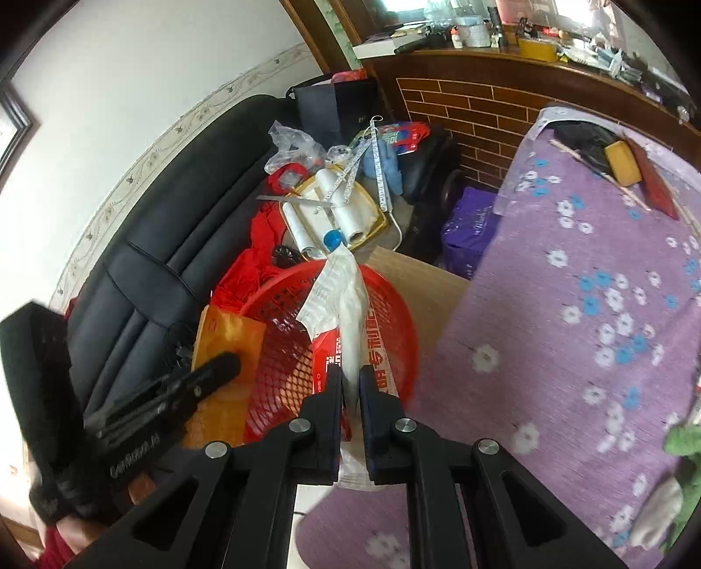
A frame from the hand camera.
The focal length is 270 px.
(1) Can you estimate how far the surface at (515, 286) is from the purple flowered tablecloth at (570, 307)?
Solution: 63 millimeters
(2) I need to know which of the purple flowered tablecloth at (570, 307) and the surface at (471, 219) is farther from the camera.
Solution: the surface at (471, 219)
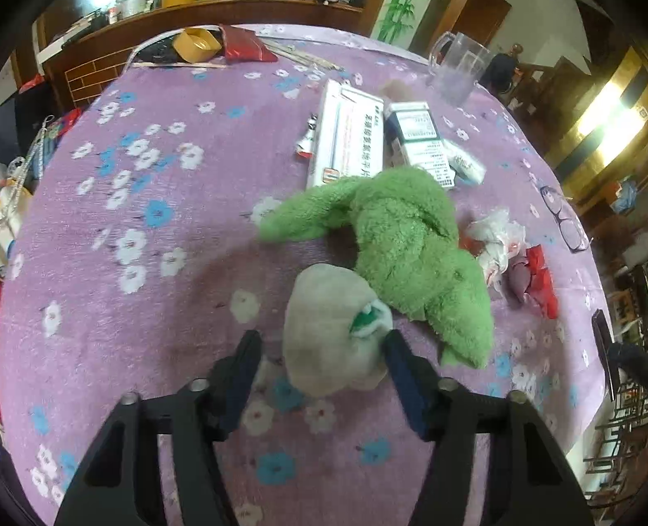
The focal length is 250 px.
(3) Can you estimate how far the green fluffy cloth at (400, 240) is from the red wrapper at (540, 277)?
Solution: 162 millimeters
(4) I need to know which of the surface at (337, 382) and the red wrapper at (540, 277) is farther from the camera.
Solution: the red wrapper at (540, 277)
